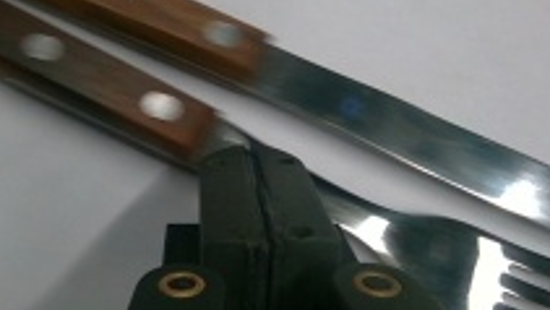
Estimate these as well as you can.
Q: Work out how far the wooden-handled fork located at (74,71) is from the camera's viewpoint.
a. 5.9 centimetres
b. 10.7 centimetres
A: b
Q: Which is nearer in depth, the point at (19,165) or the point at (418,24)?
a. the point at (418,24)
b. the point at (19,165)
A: b
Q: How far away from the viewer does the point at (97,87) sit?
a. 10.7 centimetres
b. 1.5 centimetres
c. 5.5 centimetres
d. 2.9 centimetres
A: a
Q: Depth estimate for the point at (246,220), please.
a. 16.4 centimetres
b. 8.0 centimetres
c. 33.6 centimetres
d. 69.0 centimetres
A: b
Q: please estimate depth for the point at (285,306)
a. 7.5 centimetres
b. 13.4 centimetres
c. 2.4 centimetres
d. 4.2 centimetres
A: a
